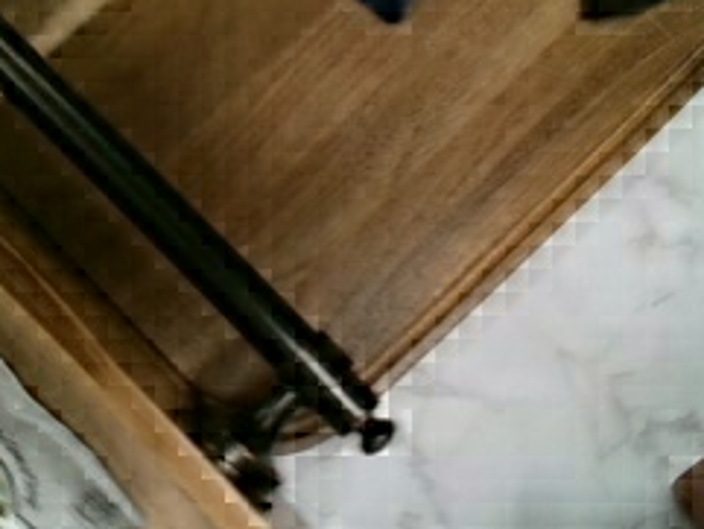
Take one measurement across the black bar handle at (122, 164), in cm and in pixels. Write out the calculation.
Real size: about 1.9 cm
Edge pixels: (100, 187), (135, 152)
Size in the image = sqrt((135 - 100)^2 + (187 - 152)^2) = 49 px
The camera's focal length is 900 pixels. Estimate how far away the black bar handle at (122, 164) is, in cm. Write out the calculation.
Distance = focal length * real size / size in the image = 900 * 1.9 / 49 = 34.9 cm
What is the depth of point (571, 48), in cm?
42.9
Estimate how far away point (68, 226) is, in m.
0.411
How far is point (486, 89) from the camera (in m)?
0.427
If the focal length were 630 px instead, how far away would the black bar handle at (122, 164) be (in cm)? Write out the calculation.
Distance = focal length * real size / size in the image = 630 * 1.9 / 49 = 24.4 cm
